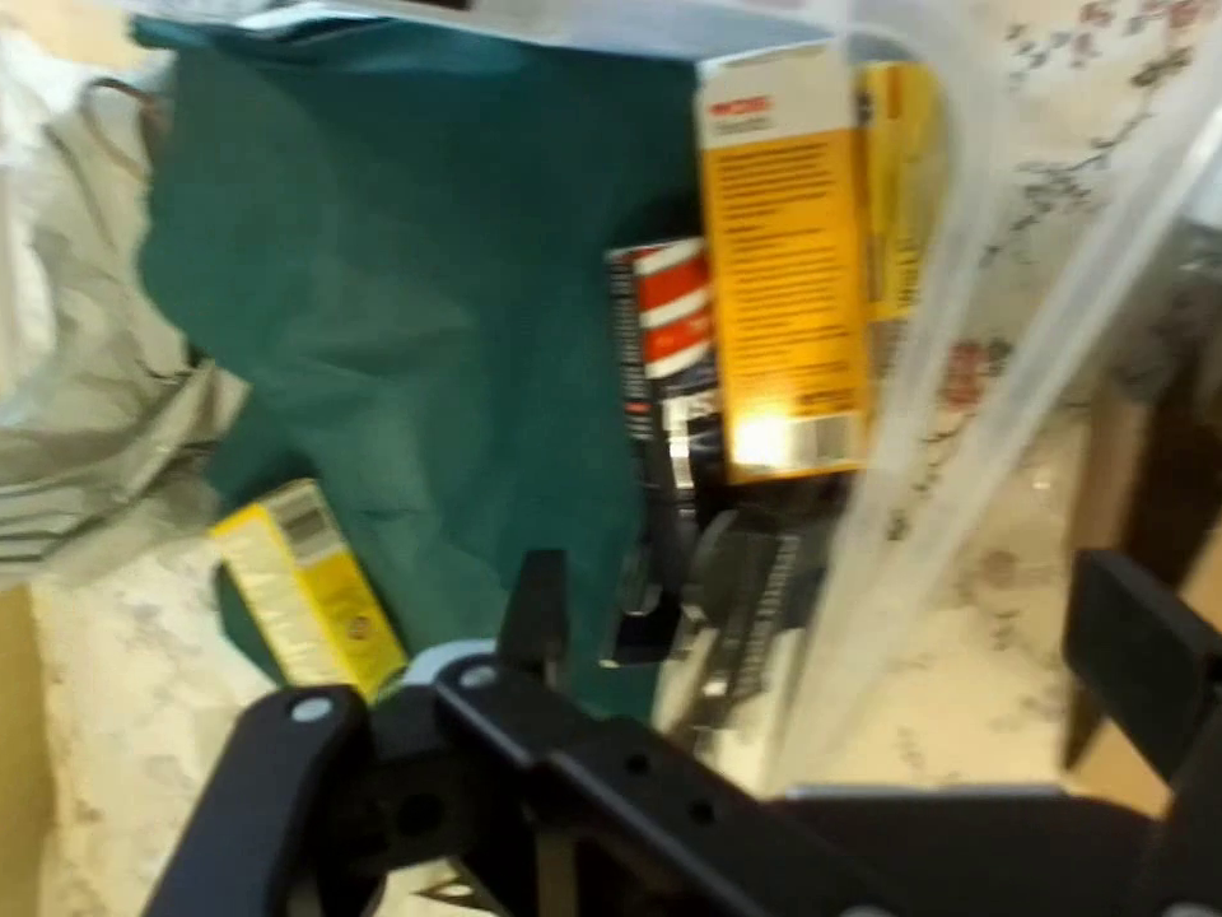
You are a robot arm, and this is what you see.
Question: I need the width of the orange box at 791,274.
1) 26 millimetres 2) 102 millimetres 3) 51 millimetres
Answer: 3) 51 millimetres

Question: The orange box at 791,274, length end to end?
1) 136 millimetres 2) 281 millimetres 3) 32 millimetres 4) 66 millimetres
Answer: 1) 136 millimetres

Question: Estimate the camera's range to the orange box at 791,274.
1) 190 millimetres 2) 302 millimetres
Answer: 2) 302 millimetres

